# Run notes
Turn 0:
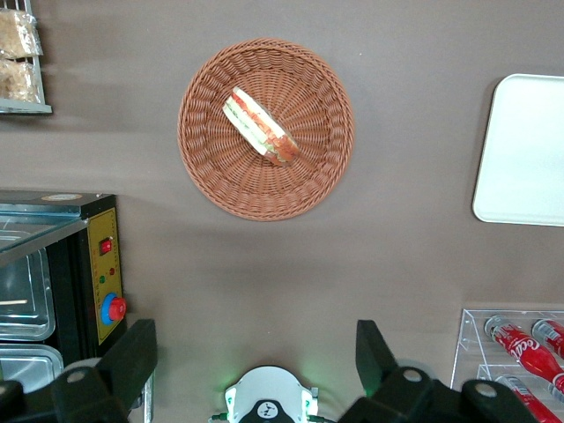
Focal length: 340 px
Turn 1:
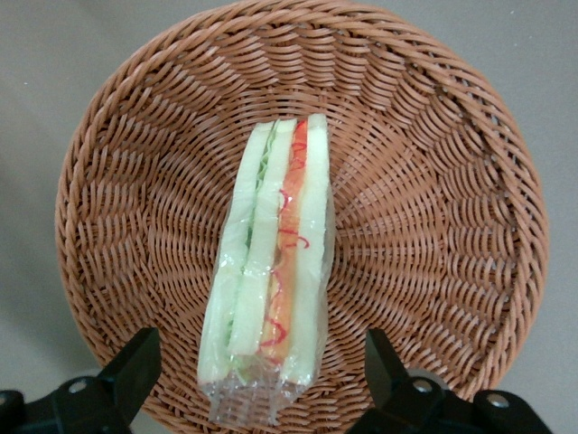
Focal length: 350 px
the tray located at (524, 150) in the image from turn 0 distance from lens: 24.5 inches
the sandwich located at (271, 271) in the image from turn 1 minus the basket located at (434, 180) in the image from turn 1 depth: -2.9 inches
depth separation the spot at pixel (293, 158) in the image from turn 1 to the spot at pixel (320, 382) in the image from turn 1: 2.9 inches
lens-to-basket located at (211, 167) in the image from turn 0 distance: 24.2 inches
